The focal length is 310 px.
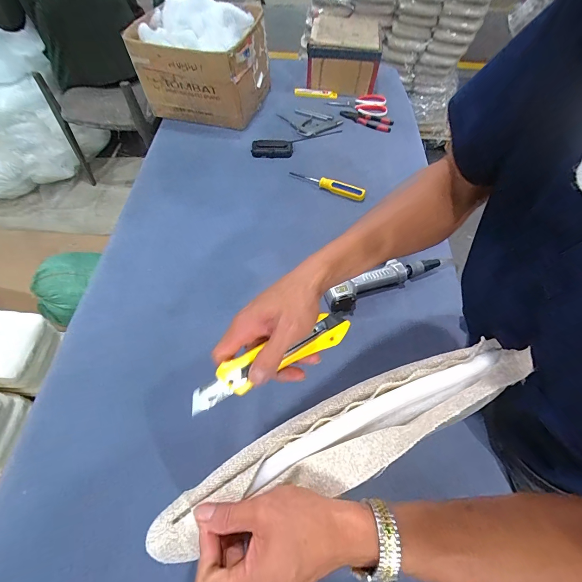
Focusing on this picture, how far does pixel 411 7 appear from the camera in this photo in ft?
4.685

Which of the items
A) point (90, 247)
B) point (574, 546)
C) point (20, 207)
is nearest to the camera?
point (574, 546)

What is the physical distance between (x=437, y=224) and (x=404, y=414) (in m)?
0.213

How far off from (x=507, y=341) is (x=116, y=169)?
213.5 cm

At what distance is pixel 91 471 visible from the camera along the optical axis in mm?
481

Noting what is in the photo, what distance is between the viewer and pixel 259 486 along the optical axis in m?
0.281

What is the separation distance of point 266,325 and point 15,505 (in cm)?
48.9

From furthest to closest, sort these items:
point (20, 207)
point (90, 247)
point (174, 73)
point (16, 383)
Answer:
point (20, 207), point (90, 247), point (16, 383), point (174, 73)

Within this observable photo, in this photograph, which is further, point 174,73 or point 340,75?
point 340,75

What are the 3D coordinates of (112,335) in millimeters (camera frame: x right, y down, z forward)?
(-319, 79, 552)

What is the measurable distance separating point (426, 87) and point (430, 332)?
1618 millimetres

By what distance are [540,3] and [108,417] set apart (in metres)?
2.573

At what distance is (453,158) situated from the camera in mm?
339

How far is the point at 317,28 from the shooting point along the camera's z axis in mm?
906

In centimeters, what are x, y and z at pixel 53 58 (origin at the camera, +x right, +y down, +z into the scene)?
(-140.7, -138.2, 183.3)

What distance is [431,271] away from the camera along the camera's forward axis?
2.162 ft

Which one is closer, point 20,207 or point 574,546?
point 574,546

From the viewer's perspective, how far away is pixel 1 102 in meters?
1.623

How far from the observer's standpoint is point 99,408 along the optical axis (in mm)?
512

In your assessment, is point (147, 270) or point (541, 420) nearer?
point (541, 420)

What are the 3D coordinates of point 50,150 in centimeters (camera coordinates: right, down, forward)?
(-133.2, -77.7, 171.2)

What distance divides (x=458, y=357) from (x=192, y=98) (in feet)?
2.886

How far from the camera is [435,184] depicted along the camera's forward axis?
0.341m
